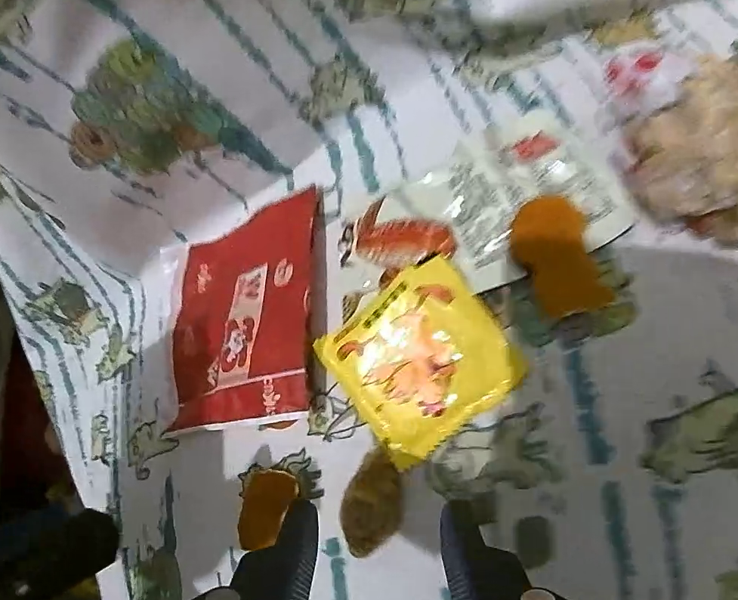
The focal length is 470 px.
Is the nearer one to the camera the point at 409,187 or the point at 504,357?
the point at 504,357

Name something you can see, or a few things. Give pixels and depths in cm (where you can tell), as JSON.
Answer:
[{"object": "brown scrap", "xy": [371, 507], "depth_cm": 14.5}, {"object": "red paper bag", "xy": [246, 322], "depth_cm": 20.9}, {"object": "yellow sachet", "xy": [420, 363], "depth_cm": 15.9}, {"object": "clear printed wrapper", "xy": [499, 201]}, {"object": "crumpled wrapper", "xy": [703, 156], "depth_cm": 9.9}]

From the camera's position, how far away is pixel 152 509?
21.7 cm

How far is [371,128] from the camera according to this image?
0.747 feet

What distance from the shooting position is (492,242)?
0.16 metres

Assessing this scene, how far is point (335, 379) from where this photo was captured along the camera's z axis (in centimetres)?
18.6

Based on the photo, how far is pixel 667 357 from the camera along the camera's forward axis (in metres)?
0.13

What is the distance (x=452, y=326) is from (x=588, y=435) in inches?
2.31

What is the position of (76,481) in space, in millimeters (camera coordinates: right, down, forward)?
(-216, 121, 271)

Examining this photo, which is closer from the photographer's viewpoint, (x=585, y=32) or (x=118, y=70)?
(x=118, y=70)

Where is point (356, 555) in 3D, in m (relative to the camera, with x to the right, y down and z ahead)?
(-0.005, 0.091, 0.148)

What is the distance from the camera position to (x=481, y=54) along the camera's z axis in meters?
0.21

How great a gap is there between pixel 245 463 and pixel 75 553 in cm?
10.0

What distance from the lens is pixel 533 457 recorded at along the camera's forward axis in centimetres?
13.8

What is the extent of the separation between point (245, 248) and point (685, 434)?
8.41 inches

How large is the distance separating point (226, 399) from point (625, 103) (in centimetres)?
19.4

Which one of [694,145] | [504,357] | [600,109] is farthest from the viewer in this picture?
[600,109]

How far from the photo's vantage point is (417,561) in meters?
0.14
